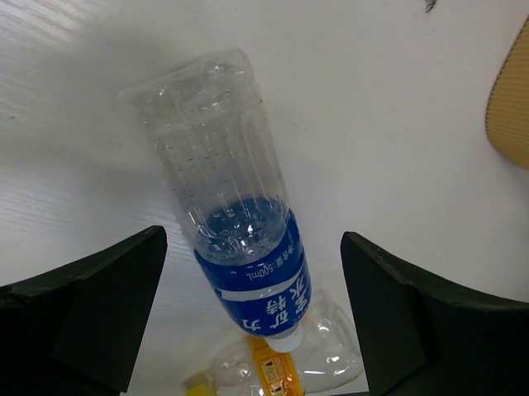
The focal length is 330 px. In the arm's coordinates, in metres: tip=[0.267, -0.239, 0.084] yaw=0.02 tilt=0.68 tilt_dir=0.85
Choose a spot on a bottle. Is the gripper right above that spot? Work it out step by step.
Bottle: pixel (201, 117)
Going straight down, the gripper lands at: (201, 187)
Error right in the image ≈ 0.003 m
Error up in the image ≈ 0.044 m
Image right, in the arm's axes = (cos(yaw), sin(yaw)) = (cos(0.02), sin(0.02)) = (1.000, 0.020)
Image up, in the arm's axes = (-sin(yaw), cos(yaw)) = (-0.020, 1.000)
Move = error right · image right + error up · image up = 0.003 · (1.000, 0.020) + 0.044 · (-0.020, 1.000) = (0.002, 0.044) m
Target = tip + move = (0.267, -0.239) + (0.002, 0.044) = (0.269, -0.195) m
Distance to move = √(0.002² + 0.044²) = 0.044 m
Lined up (within 0.02 m)? 0.044 ≥ 0.02, so no
